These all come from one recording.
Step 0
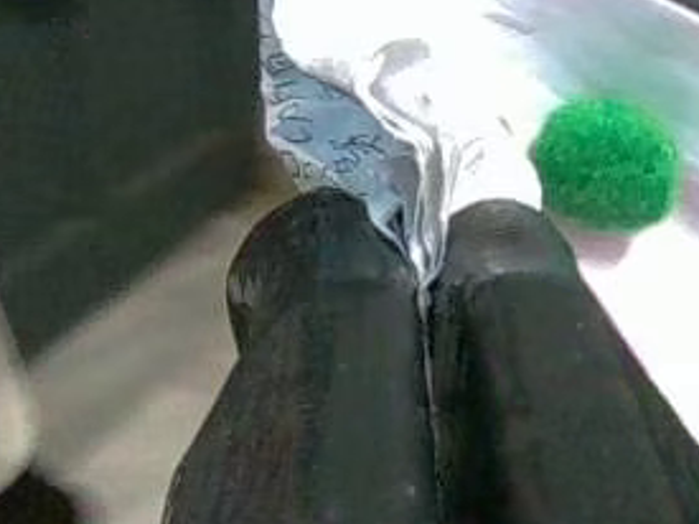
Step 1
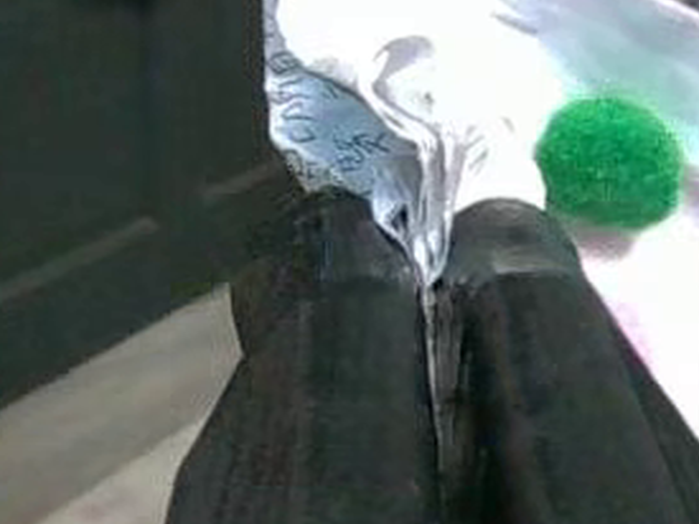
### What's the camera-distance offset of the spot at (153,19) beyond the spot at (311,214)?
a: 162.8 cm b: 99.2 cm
b

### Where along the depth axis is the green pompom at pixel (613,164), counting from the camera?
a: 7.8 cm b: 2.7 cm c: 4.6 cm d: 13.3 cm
d

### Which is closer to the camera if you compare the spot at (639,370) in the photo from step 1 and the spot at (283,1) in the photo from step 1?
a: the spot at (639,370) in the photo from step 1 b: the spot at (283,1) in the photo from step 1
a

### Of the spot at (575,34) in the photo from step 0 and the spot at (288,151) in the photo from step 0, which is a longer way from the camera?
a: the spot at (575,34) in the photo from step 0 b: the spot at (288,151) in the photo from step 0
a

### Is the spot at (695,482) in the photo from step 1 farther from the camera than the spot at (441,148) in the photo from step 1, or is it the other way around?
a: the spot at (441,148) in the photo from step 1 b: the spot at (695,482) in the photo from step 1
a

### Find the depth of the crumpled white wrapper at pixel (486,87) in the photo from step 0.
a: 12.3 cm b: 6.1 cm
a

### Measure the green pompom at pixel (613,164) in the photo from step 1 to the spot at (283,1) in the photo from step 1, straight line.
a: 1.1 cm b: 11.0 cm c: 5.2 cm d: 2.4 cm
c

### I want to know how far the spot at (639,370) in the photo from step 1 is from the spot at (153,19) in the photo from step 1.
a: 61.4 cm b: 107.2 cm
b

